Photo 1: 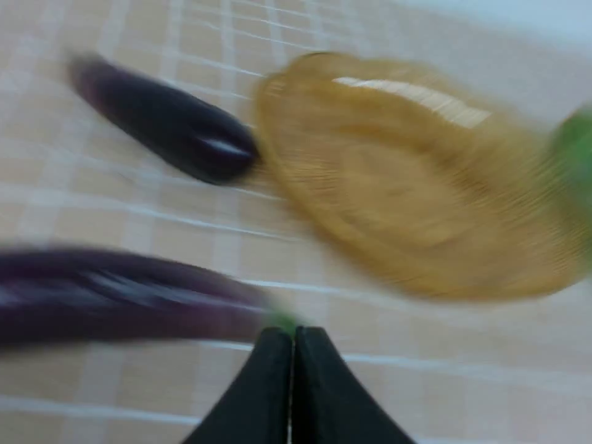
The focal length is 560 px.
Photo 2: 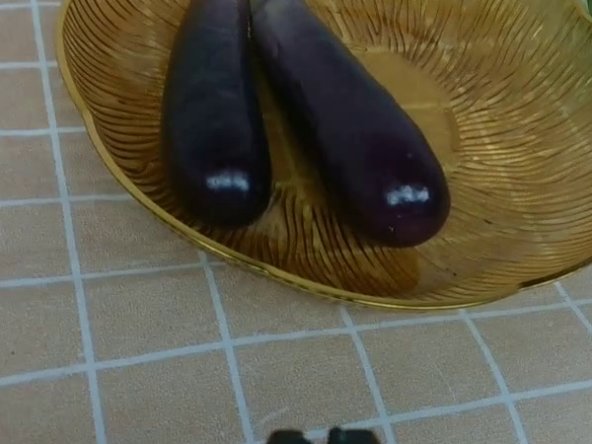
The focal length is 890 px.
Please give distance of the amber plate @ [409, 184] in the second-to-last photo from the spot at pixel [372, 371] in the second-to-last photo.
approximately 179 mm
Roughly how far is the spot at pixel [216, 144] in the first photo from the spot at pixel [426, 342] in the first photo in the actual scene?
approximately 162 mm
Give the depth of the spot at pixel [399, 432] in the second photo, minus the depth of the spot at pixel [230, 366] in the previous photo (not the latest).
57 mm
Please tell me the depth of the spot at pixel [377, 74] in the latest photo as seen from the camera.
approximately 426 mm
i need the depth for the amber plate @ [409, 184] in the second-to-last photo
approximately 415 mm
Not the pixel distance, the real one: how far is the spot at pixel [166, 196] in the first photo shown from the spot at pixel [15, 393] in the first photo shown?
approximately 139 mm
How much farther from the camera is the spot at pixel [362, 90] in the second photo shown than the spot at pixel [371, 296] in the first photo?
47 mm
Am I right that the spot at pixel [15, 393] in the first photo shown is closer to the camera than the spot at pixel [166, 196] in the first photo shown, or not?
yes
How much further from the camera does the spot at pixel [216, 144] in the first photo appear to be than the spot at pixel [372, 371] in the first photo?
approximately 47 mm
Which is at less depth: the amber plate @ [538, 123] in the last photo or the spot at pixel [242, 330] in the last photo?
the spot at pixel [242, 330] in the last photo
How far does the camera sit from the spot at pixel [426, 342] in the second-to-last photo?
approximately 300 mm
